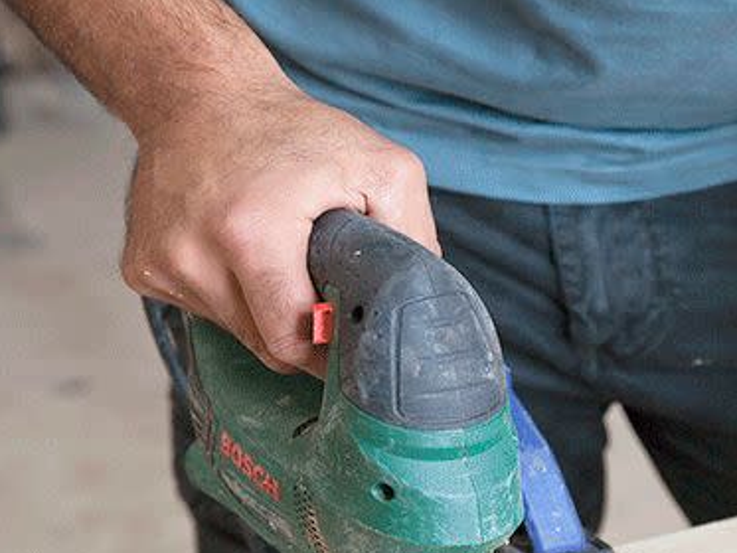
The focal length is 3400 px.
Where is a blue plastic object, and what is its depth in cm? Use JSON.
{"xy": [546, 516], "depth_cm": 141.6}
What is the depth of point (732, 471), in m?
1.694
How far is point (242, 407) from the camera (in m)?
1.412
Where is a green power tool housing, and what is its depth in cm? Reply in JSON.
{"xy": [368, 449], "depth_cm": 129.2}
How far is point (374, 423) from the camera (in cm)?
128.6
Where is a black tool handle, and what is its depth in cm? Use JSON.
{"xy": [406, 326], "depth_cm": 127.3}
